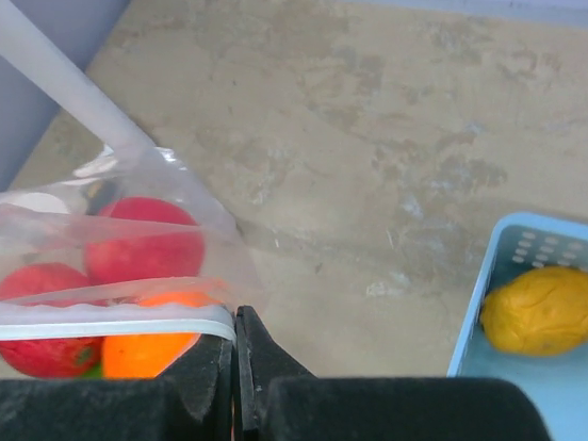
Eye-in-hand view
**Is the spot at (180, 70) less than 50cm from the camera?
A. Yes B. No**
B

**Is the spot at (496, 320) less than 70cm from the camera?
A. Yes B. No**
A

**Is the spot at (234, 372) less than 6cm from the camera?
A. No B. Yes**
A

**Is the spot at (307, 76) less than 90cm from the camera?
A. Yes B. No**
A

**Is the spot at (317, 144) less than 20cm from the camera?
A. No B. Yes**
A

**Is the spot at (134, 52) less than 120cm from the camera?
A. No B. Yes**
B

